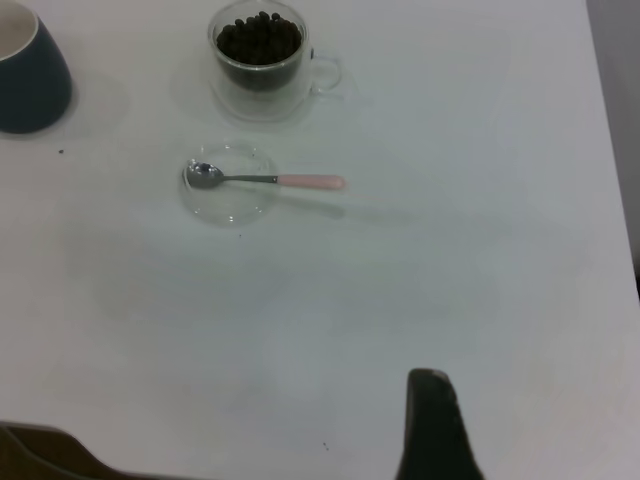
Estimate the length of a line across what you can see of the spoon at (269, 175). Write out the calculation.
Actual size: about 13.7 cm
Endpoints: (186, 175), (339, 176)
Size in pixels = sqrt((339 - 186)^2 + (176 - 175)^2) = 153 px
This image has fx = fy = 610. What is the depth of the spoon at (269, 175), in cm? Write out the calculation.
Distance = focal length * actual size / size in pixels = 610 * 13.7 / 153 = 54.6 cm
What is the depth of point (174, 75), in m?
0.60
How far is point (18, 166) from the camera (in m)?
0.54
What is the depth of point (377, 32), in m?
0.64
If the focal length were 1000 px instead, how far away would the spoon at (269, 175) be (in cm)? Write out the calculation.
Distance = focal length * actual size / size in pixels = 1000 * 13.7 / 153 = 89.5 cm
